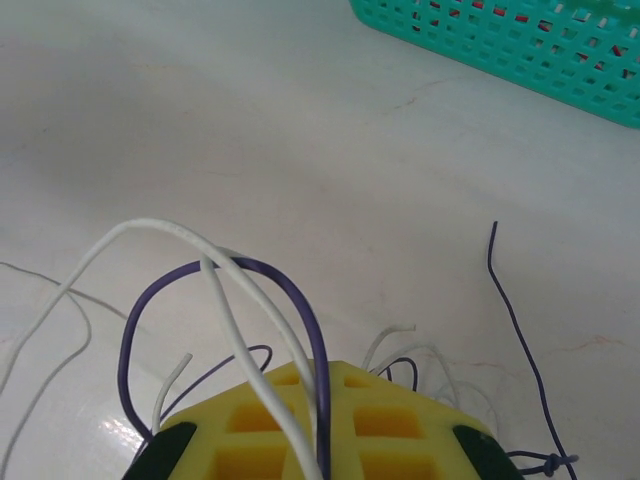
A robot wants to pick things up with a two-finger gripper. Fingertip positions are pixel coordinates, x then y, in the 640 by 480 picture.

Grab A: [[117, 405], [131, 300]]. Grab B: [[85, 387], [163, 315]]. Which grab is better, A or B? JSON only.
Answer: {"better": "B", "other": "slips"}

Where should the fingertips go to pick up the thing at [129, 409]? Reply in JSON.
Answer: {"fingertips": [[97, 386], [158, 385]]}

